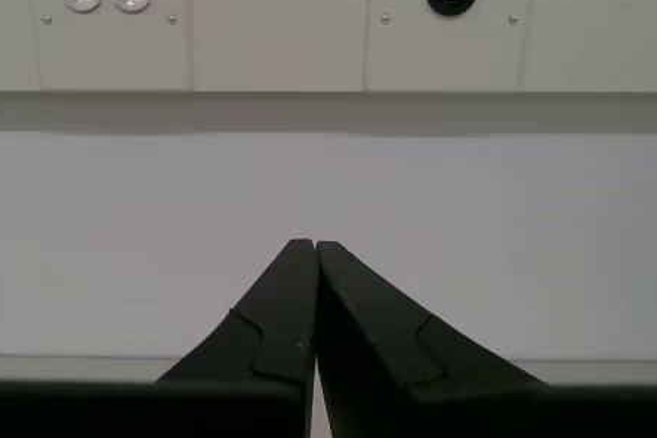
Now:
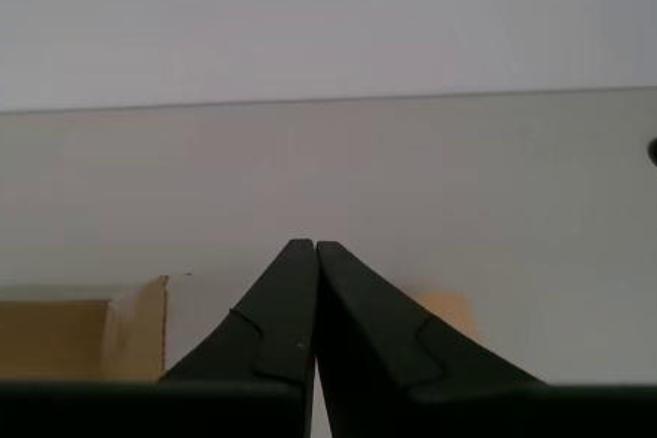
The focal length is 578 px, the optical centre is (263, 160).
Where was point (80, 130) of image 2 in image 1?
[79, 367]
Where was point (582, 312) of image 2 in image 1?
out of view
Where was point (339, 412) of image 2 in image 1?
on the gripper
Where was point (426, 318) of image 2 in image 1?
on the gripper
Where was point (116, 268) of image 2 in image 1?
out of view
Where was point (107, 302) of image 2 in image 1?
out of view
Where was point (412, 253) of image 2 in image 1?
out of view
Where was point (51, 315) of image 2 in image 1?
out of view
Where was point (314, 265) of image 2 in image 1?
on the gripper
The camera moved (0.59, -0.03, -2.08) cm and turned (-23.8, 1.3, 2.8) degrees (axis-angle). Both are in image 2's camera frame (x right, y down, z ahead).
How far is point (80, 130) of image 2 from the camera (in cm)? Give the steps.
Match in image 1: (79, 367)
Lens distortion: small
Without the rotation = (79, 367) rotated by (23.8, -1.3, -2.8) degrees = (80, 128)
Parallax in y = 128 - 130 = -2 px, too small to triangulate
Depth by eye ~ 63.5 cm
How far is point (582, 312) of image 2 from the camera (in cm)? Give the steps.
Match in image 1: out of view, so can't triangulate
Depth by eye ~ 47.6 cm
